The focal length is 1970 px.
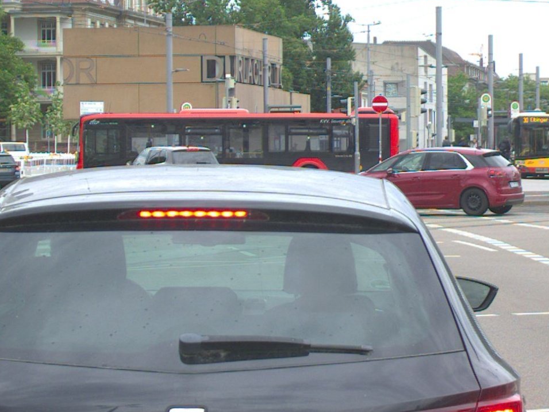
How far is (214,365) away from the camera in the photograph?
4.32 meters

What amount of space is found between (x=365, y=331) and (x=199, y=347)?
0.37 metres

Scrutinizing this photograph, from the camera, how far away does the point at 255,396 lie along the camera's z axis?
13.9 feet

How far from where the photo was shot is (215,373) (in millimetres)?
4321

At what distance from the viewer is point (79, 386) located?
14.3 feet

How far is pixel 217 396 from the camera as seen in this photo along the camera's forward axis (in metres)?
4.40

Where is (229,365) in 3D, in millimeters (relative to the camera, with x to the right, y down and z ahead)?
(-99, 346, 4312)

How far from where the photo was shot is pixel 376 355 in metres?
4.54

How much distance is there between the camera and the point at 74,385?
4.28 metres

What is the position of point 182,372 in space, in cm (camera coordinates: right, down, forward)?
(-20, 36, 426)

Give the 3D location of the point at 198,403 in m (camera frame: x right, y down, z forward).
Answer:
(-0.16, 0.43, 4.30)

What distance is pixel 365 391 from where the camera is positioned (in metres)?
4.37

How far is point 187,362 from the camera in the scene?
424cm
